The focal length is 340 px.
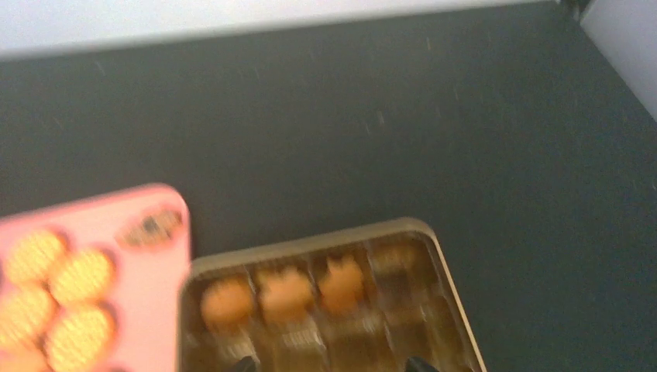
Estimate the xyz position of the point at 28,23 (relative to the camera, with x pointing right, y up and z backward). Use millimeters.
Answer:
(-395, 218, -443)

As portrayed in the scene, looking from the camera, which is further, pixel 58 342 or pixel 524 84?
pixel 524 84

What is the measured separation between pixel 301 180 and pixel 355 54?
0.620ft

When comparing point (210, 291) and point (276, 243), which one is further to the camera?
point (276, 243)

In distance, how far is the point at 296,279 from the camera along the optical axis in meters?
0.235

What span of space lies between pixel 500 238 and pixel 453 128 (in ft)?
0.402

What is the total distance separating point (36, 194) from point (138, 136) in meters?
0.111

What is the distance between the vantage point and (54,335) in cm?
25.2

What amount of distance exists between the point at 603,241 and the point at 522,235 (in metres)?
0.066

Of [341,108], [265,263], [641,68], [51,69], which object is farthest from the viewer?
[51,69]

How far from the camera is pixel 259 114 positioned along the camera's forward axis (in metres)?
0.371

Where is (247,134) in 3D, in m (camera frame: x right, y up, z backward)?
(-0.082, 0.056, -0.357)

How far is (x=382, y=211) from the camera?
0.303m

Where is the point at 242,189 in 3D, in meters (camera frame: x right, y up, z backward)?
(-0.080, -0.002, -0.323)

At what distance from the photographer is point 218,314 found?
230mm

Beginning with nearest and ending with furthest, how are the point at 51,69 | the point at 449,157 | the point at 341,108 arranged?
the point at 449,157 → the point at 341,108 → the point at 51,69

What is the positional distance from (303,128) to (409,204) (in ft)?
0.450

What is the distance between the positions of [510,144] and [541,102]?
2.86 inches

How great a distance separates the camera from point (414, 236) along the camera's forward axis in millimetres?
241

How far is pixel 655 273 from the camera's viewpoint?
10.34 inches

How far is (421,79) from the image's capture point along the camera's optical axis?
38.4 centimetres

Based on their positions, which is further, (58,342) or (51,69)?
(51,69)

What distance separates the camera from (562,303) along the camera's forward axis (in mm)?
256
